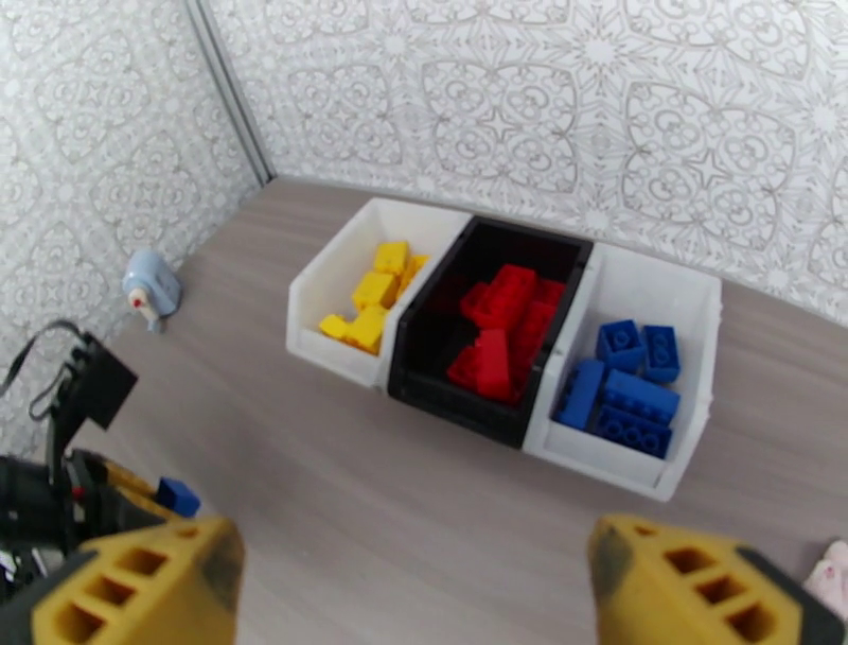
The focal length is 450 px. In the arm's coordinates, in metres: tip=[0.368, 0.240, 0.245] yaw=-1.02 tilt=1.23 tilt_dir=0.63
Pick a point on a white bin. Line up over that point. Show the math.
White bin: at (319, 292)
Where the gripper would land: (494, 613)
Error right in the picture ~ -0.139 m
Error up in the picture ~ 0.287 m
Picture right, in the arm's axes = (cos(yaw), sin(yaw)) = (cos(-1.02), sin(-1.02)) = (0.523, -0.852)
Picture up, in the arm's axes = (-sin(yaw), cos(yaw)) = (0.852, 0.523)
Move = error right * picture right + error up * picture up = -0.139 * (0.523, -0.852) + 0.287 * (0.852, 0.523) = (0.172, 0.269) m
Goal = tip + move = (0.368, 0.240) + (0.172, 0.269) = (0.540, 0.509) m
Distance to move = sqrt(0.172**2 + 0.269**2) = 0.319 m
Already lined up (within 0.02 m)? 0.319 >= 0.02, so no
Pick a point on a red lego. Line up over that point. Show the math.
Red lego: at (493, 350)
Where the gripper would land: (494, 613)
Error right in the picture ~ 0.018 m
Error up in the picture ~ 0.188 m
Picture right, in the arm's axes = (cos(yaw), sin(yaw)) = (cos(-1.02), sin(-1.02)) = (0.523, -0.852)
Picture up, in the arm's axes = (-sin(yaw), cos(yaw)) = (0.852, 0.523)
Move = error right * picture right + error up * picture up = 0.018 * (0.523, -0.852) + 0.188 * (0.852, 0.523) = (0.170, 0.083) m
Goal = tip + move = (0.368, 0.240) + (0.170, 0.083) = (0.538, 0.323) m
Distance to move = sqrt(0.170**2 + 0.083**2) = 0.189 m
Already lined up (within 0.02 m)? 0.189 >= 0.02, so no
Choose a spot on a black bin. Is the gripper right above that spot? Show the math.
Black bin: at (434, 332)
Where the gripper would land: (494, 613)
Error right in the picture ~ -0.031 m
Error up in the picture ~ 0.231 m
Picture right, in the arm's axes = (cos(yaw), sin(yaw)) = (cos(-1.02), sin(-1.02)) = (0.523, -0.852)
Picture up, in the arm's axes = (-sin(yaw), cos(yaw)) = (0.852, 0.523)
Move = error right * picture right + error up * picture up = -0.031 * (0.523, -0.852) + 0.231 * (0.852, 0.523) = (0.181, 0.147) m
Goal = tip + move = (0.368, 0.240) + (0.181, 0.147) = (0.549, 0.387) m
Distance to move = sqrt(0.181**2 + 0.147**2) = 0.233 m
Lined up (within 0.02 m)? 0.233 >= 0.02, so no
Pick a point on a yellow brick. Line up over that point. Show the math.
Yellow brick: at (392, 254)
Where the gripper would land: (494, 613)
Error right in the picture ~ -0.073 m
Error up in the picture ~ 0.350 m
Picture right, in the arm's axes = (cos(yaw), sin(yaw)) = (cos(-1.02), sin(-1.02)) = (0.523, -0.852)
Picture up, in the arm's axes = (-sin(yaw), cos(yaw)) = (0.852, 0.523)
Move = error right * picture right + error up * picture up = -0.073 * (0.523, -0.852) + 0.350 * (0.852, 0.523) = (0.260, 0.245) m
Goal = tip + move = (0.368, 0.240) + (0.260, 0.245) = (0.628, 0.485) m
Distance to move = sqrt(0.260**2 + 0.245**2) = 0.357 m
Already lined up (within 0.02 m)? 0.357 >= 0.02, so no
